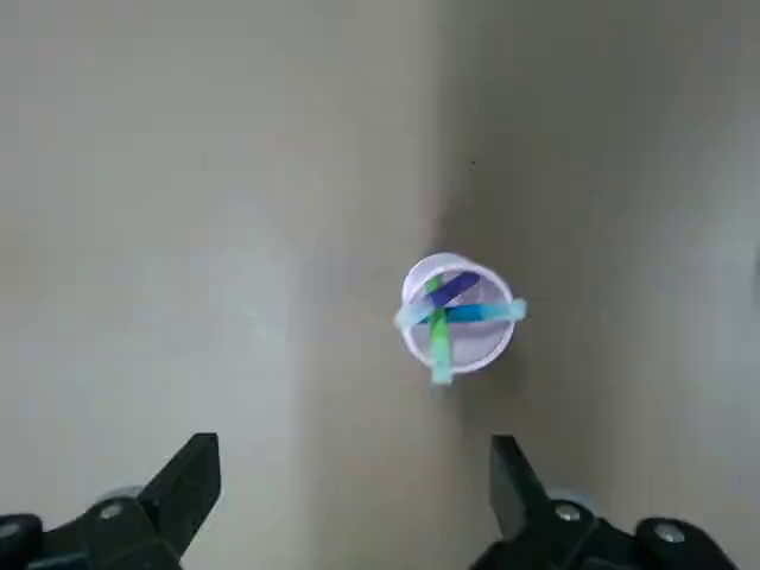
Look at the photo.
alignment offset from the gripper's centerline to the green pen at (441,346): right by 53 mm / down by 22 mm
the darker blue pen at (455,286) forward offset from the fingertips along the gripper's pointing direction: 263 mm
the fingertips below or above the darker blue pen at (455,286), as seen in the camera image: below
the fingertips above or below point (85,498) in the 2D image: above
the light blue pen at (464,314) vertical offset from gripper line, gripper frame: up by 3 mm
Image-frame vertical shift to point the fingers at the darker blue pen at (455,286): up
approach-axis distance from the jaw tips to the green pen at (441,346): 220 mm
